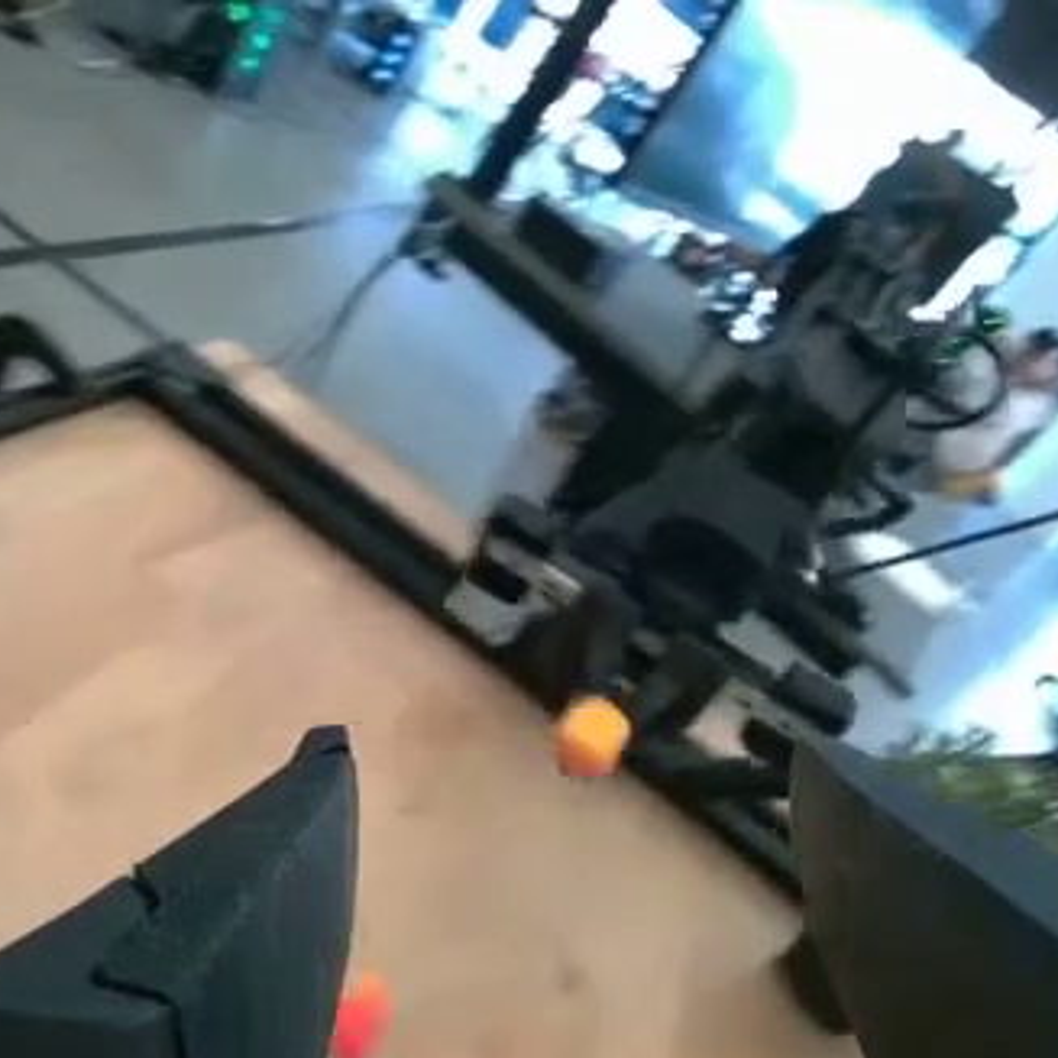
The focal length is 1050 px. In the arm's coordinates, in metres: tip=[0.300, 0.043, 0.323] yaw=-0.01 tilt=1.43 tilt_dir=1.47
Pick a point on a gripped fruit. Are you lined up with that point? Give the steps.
Gripped fruit: at (590, 742)
Spot straight below the gripper: below the picture
Gap right in the picture ≈ 0.132 m
Gap up in the picture ≈ 0.248 m
Picture right, in the arm's axes = (cos(yaw), sin(yaw)) = (cos(-0.01), sin(-0.01)) = (1.000, -0.010)
Picture up, in the arm's axes = (-sin(yaw), cos(yaw)) = (0.010, 1.000)
Move = gap right × picture right + gap up × picture up = 0.132 × (1.000, -0.010) + 0.248 × (0.010, 1.000) = (0.134, 0.247) m
Target = tip + move = (0.300, 0.043) + (0.134, 0.247) = (0.434, 0.290) m
Length of the move = √(0.134² + 0.247²) = 0.281 m
Lined up (within 0.02 m)? 0.281 ≥ 0.02, so no
